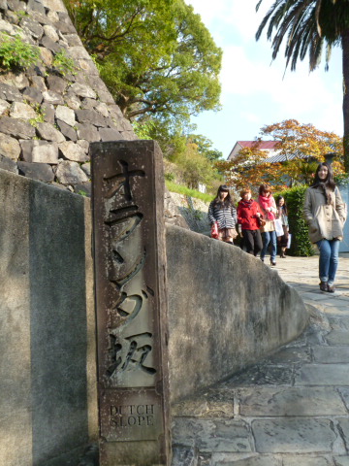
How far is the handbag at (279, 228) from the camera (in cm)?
875.0
